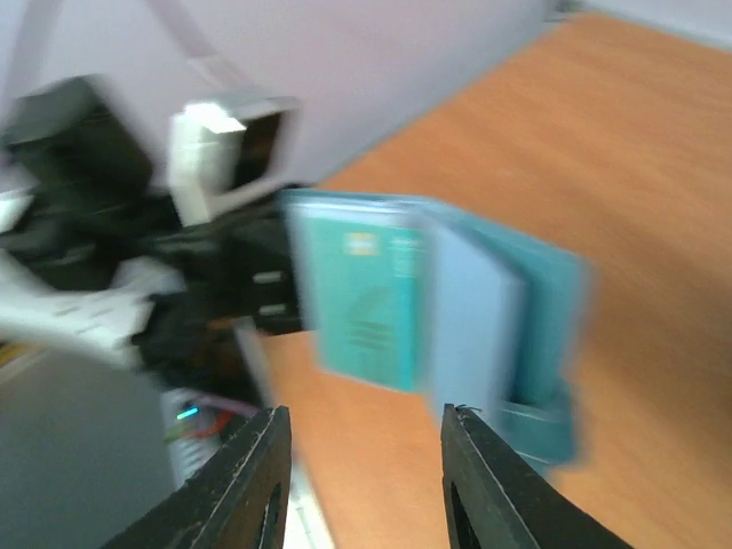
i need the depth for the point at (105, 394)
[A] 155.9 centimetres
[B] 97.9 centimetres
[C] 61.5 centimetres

C

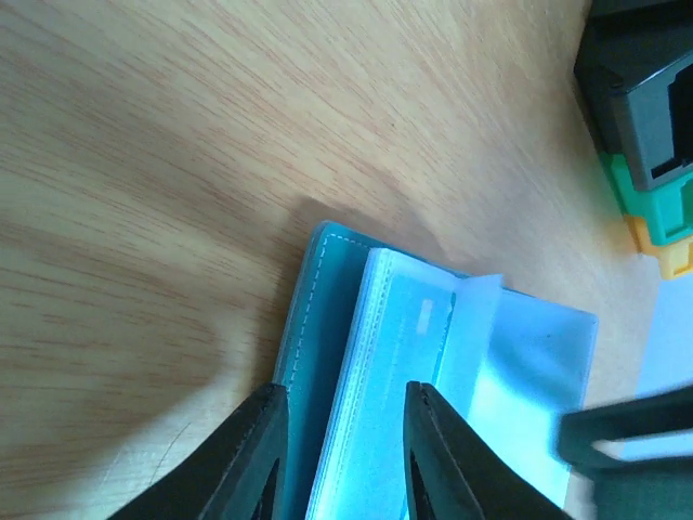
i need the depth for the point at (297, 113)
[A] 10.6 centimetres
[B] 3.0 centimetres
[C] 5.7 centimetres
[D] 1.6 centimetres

A

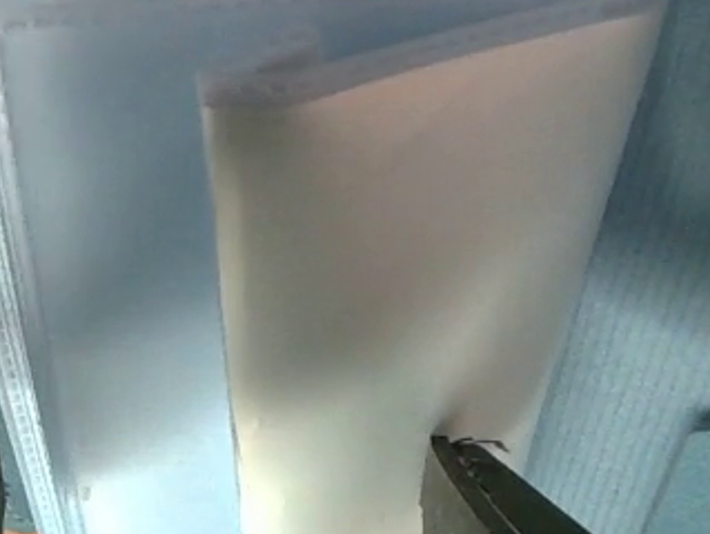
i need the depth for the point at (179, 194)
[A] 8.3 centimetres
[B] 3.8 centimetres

A

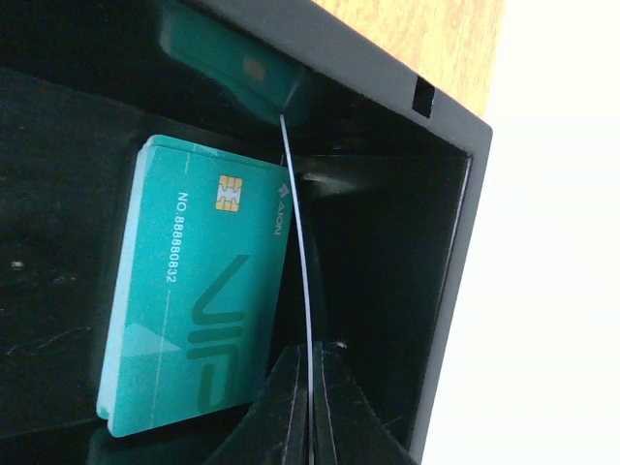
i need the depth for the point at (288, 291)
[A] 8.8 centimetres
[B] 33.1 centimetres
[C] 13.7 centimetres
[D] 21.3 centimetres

C

